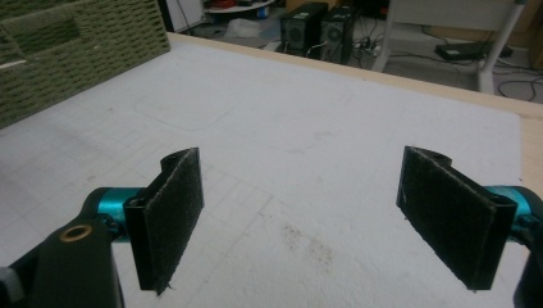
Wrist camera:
- Distance from camera to pixel (28, 232): does it exceed 100mm?
= yes
- How far away does pixel (489, 226) sit from the point where this was shot? [mm] Just the number.
= 63
- How far is pixel (374, 98) from where the picture was taken? [mm] Just the number.
= 386
- pixel (343, 72) vs pixel (159, 117), which is further away
= pixel (343, 72)
- Say the depth of the basket located at (77, 44). [mm] Just the number.
= 427
- Is pixel (194, 104) nearer to the camera than pixel (351, 217), or the other way round?
= pixel (351, 217)
- How far do you reckon pixel (194, 104) is from the basket located at (77, 44)? [mm] Just the number.
= 214
